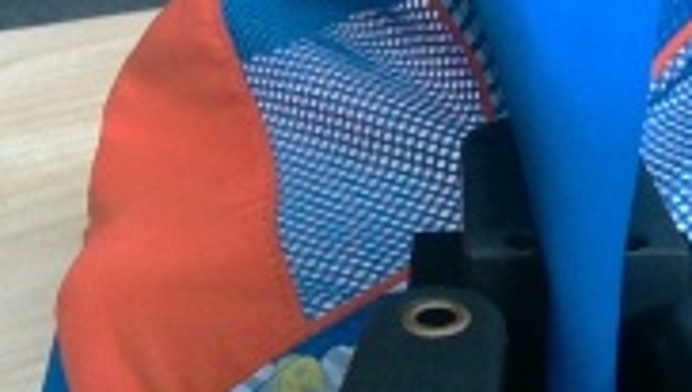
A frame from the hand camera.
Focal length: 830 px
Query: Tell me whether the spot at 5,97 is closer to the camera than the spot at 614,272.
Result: nope
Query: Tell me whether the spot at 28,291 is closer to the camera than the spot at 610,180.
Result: nope
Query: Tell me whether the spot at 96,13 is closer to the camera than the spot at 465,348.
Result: nope
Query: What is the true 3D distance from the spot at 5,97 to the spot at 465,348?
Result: 381mm
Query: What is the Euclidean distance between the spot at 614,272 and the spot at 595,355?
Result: 9mm
